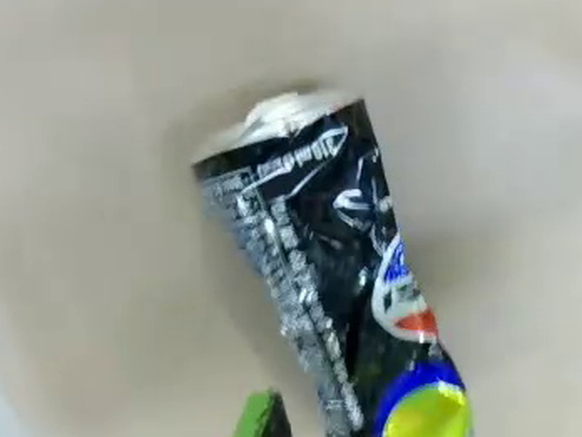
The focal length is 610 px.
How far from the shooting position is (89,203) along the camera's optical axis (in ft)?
0.742

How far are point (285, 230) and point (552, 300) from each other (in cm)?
12.5

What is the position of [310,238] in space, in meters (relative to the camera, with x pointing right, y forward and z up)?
(0.005, 0.174, -0.006)

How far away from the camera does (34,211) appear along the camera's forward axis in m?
0.228

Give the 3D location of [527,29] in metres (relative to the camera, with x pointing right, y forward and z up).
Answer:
(0.086, 0.204, 0.070)

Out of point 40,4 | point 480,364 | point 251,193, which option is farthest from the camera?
point 480,364

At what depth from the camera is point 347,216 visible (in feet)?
0.569

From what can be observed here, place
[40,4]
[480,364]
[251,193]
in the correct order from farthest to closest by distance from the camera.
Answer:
[480,364] > [40,4] > [251,193]

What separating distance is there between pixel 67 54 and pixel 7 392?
151 millimetres

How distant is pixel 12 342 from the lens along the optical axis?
9.56 inches

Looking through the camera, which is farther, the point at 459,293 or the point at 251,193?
the point at 459,293

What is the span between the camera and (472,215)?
0.726 ft

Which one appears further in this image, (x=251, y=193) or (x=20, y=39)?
(x=20, y=39)

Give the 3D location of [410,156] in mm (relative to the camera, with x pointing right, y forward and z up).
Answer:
(43, 217, 23)

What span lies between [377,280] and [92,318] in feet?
0.407

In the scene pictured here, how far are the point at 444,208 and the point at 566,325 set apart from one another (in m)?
0.076

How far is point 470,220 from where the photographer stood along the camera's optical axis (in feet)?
0.728

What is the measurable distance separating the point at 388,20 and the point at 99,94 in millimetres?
109

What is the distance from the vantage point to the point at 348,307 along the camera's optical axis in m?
0.181

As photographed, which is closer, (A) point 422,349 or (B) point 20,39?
(A) point 422,349

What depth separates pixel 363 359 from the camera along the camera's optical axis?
186 millimetres

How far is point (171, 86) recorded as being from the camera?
214 mm

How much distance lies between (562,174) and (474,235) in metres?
0.042
